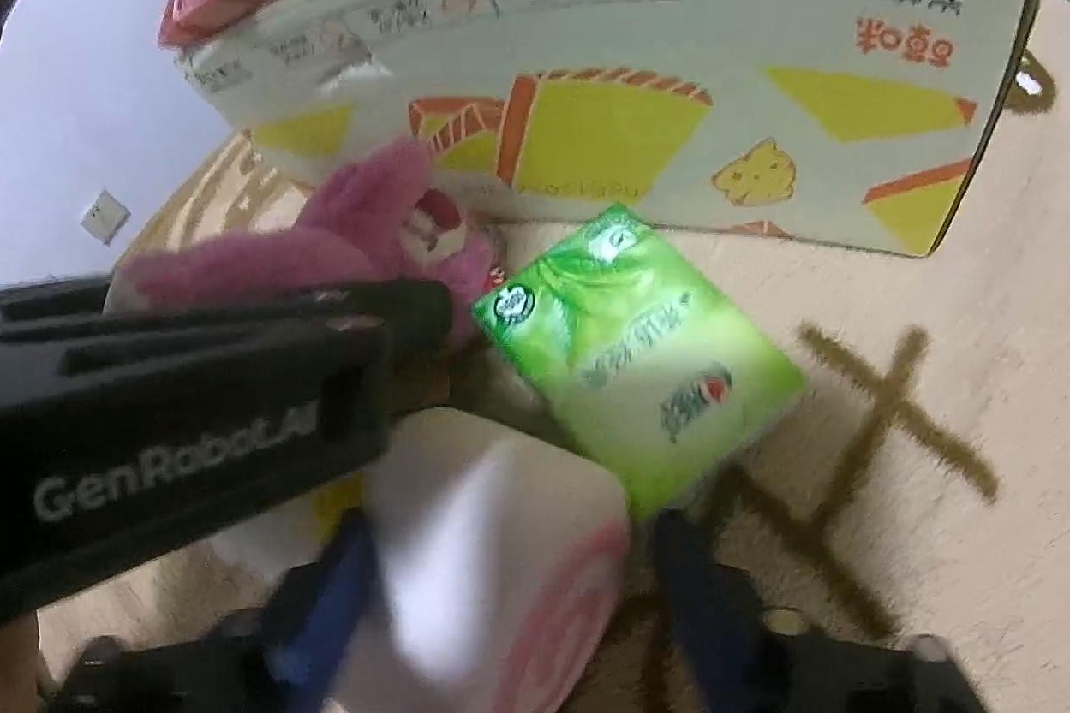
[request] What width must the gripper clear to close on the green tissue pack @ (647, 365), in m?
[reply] Around 0.052 m across.
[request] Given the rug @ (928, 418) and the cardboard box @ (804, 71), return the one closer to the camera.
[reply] The nearer one is the cardboard box.
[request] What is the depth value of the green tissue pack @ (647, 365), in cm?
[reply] The depth is 12.3 cm.
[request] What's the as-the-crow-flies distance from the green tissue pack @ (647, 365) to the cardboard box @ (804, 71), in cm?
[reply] They're about 8.1 cm apart.
